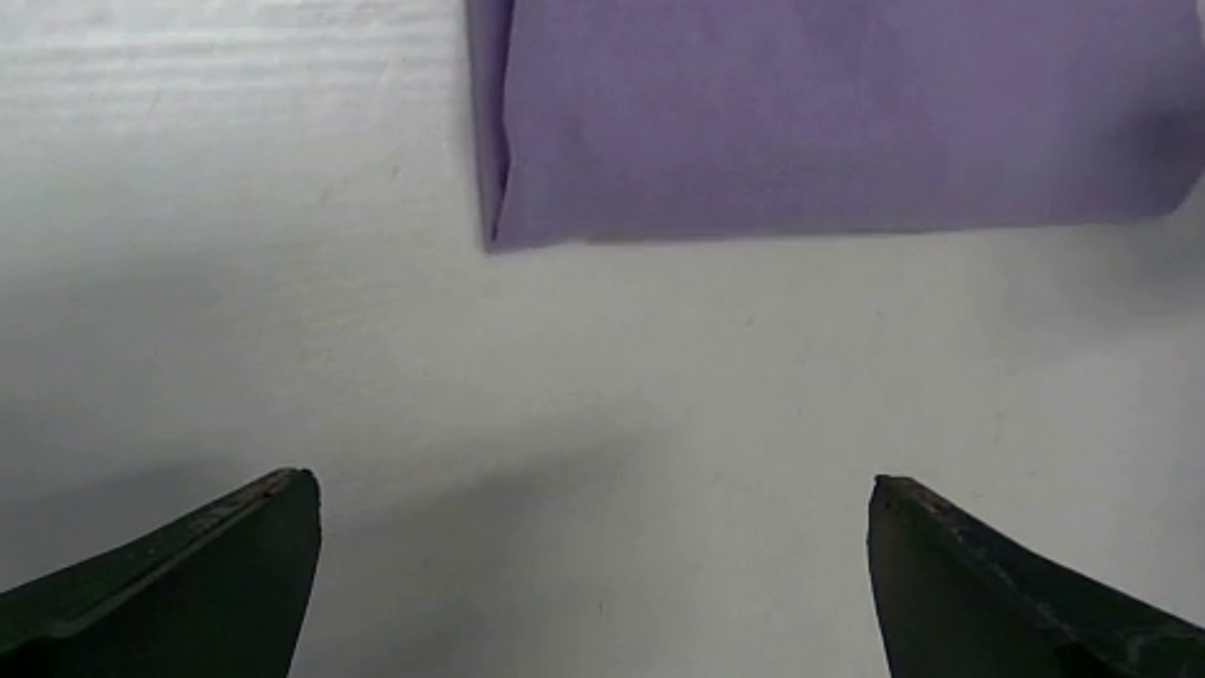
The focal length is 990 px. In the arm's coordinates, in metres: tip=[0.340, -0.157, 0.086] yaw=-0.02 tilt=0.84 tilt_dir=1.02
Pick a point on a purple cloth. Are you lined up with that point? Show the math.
Purple cloth: at (779, 1)
Spot straight below the gripper: (433, 406)
Gap right in the picture ≈ 0.081 m
Gap up in the picture ≈ 0.089 m
Picture right, in the arm's axes = (cos(yaw), sin(yaw)) = (cos(-0.02), sin(-0.02)) = (1.000, -0.020)
Picture up, in the arm's axes = (-sin(yaw), cos(yaw)) = (0.020, 1.000)
Move = gap right · picture right + gap up · picture up = 0.081 · (1.000, -0.020) + 0.089 · (0.020, 1.000) = (0.083, 0.087) m
New position = tip + move = (0.340, -0.157) + (0.083, 0.087) = (0.423, -0.070) m
Length of the move = √(0.083² + 0.087²) = 0.120 m
Lined up (within 0.02 m)? 0.120 ≥ 0.02, so no
